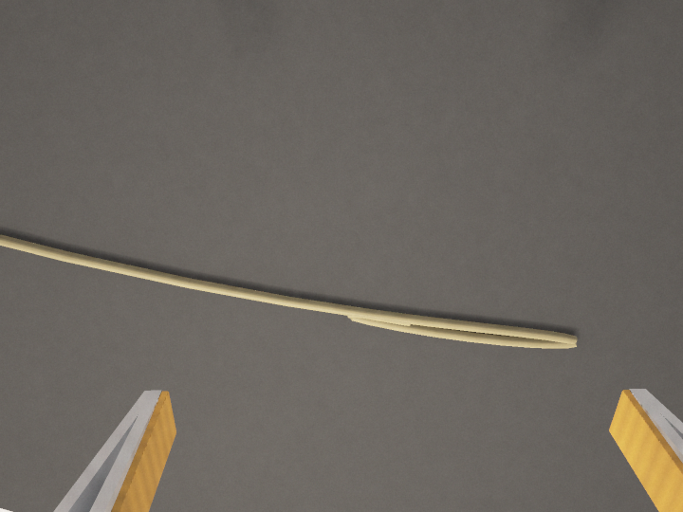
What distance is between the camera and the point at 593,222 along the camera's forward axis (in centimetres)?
15.5

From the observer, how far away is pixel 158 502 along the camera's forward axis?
0.713ft

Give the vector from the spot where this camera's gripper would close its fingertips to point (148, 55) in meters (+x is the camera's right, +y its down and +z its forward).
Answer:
(-0.059, -0.077, 0.050)

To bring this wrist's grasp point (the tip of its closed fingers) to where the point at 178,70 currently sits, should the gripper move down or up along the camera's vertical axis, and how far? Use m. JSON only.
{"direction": "up", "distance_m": 0.074}

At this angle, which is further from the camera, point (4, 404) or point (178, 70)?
point (4, 404)

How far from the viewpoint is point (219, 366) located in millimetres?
183

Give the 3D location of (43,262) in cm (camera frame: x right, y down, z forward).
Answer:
(-9.5, 0.2, 16.4)

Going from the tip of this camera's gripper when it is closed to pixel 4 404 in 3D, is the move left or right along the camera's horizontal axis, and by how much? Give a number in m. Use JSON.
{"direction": "left", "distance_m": 0.134}

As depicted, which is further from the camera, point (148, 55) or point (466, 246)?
point (466, 246)

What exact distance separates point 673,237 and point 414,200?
8.1cm

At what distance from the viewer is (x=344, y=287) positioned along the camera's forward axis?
167mm

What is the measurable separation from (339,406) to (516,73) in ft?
0.414

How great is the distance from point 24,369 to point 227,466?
8.3 cm

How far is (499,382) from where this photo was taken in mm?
185

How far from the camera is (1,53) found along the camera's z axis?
0.135m

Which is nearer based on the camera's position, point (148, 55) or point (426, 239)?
point (148, 55)

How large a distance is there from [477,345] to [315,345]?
56 millimetres

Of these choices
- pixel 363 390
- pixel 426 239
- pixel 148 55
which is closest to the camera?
pixel 148 55

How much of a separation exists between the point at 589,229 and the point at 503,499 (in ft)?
0.404

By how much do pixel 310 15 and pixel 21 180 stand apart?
96 millimetres

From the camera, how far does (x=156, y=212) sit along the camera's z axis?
0.510ft

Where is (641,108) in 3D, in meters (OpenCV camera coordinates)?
(0.081, -0.040, 0.140)

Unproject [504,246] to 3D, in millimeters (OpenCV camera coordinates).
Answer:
(50, -3, 160)

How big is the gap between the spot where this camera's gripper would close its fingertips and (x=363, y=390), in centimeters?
10.6

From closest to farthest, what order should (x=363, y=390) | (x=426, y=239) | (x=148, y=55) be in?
1. (x=148, y=55)
2. (x=426, y=239)
3. (x=363, y=390)

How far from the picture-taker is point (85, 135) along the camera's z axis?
145 millimetres

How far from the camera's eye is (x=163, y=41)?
0.133 metres
